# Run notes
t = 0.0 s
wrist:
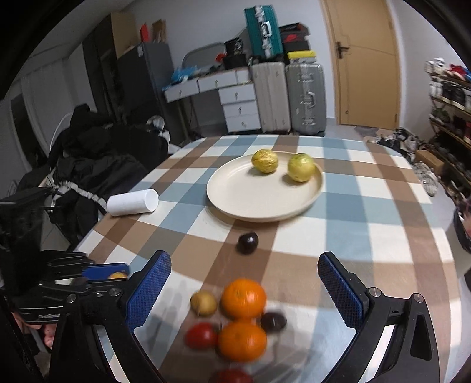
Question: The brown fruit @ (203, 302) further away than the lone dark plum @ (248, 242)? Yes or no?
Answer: No

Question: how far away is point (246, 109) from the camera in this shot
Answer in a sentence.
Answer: From the viewpoint of this photo, point (246, 109) is 66.7 inches away.

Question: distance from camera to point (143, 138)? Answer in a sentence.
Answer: From the viewpoint of this photo, point (143, 138) is 29.5 inches away.

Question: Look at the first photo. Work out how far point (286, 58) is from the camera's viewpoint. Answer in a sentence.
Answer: Point (286, 58) is at a depth of 52.7 inches.

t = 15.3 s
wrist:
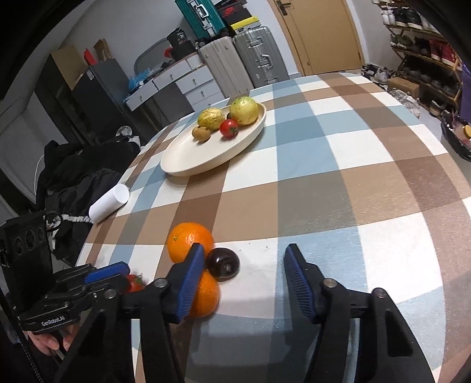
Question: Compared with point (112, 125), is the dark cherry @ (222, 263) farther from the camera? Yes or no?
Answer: No

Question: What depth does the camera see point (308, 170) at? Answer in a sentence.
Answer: Along the camera's viewing axis, point (308, 170) is 7.2 inches out.

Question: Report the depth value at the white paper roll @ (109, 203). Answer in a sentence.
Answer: From where the picture was taken, the white paper roll @ (109, 203) is about 12.1 inches away.

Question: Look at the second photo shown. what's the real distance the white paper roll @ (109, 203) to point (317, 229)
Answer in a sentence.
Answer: The vector from the white paper roll @ (109, 203) to point (317, 229) has a length of 15.2 inches.

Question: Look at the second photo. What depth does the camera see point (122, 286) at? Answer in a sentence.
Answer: Seen from the camera, point (122, 286) lies at a depth of 4.8 inches.

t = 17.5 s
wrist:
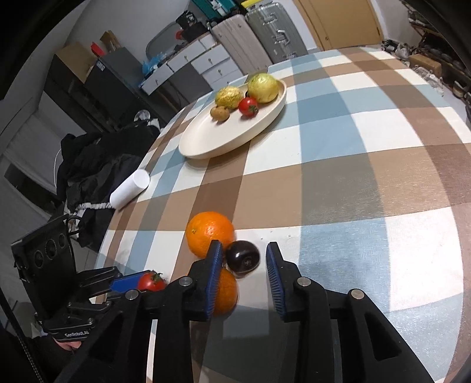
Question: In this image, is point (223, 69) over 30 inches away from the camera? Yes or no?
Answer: Yes

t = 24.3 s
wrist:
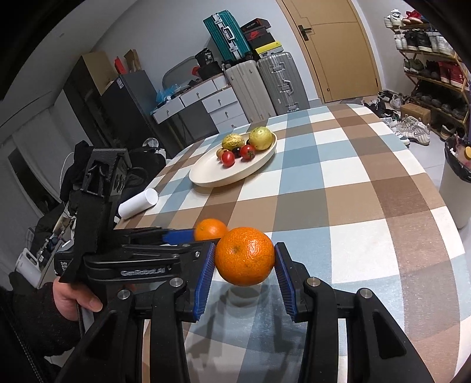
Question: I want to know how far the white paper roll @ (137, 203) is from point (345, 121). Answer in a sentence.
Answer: As the crow flies, the white paper roll @ (137, 203) to point (345, 121) is 21.8 inches.

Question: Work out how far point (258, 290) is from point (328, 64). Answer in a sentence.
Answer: Measured in 3D, the distance from point (258, 290) to point (328, 64) is 99.1 inches.

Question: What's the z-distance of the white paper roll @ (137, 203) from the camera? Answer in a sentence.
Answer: The camera is separated from the white paper roll @ (137, 203) by 15.8 inches.

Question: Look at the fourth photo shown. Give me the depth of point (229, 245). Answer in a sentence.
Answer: The distance between the lens and point (229, 245) is 4.6 inches.

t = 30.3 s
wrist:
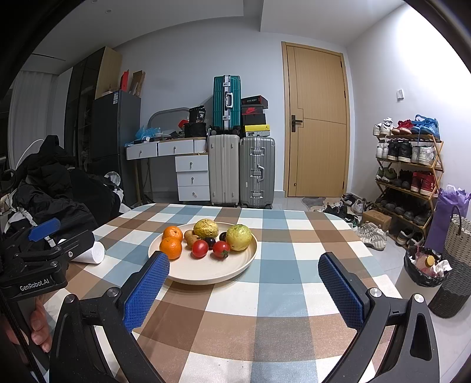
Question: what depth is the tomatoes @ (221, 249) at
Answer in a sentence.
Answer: The camera sees the tomatoes @ (221, 249) at a depth of 12.3 inches.

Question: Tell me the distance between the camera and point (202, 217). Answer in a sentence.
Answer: The z-distance from the camera to point (202, 217) is 20.6 inches.

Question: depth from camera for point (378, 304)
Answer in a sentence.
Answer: From where the picture was taken, point (378, 304) is about 2.1 inches away.

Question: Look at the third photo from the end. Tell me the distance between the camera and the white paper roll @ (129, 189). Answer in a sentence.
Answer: The white paper roll @ (129, 189) is at a depth of 13.0 inches.

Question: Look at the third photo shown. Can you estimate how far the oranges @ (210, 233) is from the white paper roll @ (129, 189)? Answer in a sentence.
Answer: The estimated distance from the oranges @ (210, 233) to the white paper roll @ (129, 189) is 11.7 inches.

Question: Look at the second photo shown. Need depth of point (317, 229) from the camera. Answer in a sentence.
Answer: The distance from the camera to point (317, 229) is 5.5 inches.

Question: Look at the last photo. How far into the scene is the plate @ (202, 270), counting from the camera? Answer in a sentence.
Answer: From the lens, the plate @ (202, 270) is about 11.2 inches away.

